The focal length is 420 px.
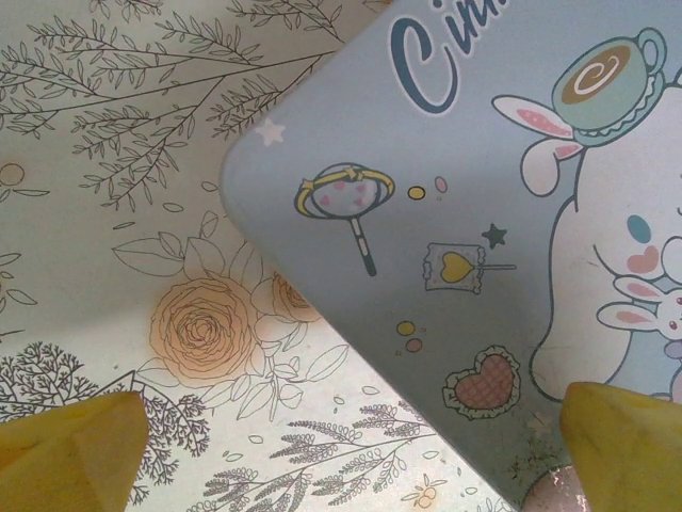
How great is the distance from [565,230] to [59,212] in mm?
167

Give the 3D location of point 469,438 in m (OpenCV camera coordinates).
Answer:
(0.029, 0.042, 0.096)

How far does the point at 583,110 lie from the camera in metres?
0.102

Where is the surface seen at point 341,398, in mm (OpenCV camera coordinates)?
(-1, 56, 164)

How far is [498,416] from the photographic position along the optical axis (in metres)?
0.097

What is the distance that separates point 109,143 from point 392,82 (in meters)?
0.117

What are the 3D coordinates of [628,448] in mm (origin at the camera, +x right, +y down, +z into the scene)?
(50, 34, 72)

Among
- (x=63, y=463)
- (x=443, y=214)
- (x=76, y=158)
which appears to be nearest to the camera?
(x=63, y=463)

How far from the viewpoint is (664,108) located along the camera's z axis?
0.106 meters

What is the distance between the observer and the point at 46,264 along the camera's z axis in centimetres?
15.0

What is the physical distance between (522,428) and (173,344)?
0.122m

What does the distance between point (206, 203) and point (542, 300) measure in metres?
0.122

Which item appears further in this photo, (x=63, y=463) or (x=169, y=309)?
(x=169, y=309)

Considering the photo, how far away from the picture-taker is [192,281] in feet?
0.517

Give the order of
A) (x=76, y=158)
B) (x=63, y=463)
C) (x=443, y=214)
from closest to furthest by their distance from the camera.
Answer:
(x=63, y=463) → (x=443, y=214) → (x=76, y=158)

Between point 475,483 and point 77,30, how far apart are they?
0.238m

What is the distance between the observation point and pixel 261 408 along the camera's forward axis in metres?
0.159

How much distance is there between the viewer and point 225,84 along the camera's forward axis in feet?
0.535

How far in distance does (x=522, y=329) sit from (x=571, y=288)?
0.053 ft

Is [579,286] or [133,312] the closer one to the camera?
[579,286]

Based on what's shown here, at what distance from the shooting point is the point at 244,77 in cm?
16.5

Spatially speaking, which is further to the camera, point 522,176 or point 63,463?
point 522,176

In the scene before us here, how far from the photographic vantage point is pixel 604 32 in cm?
10.4
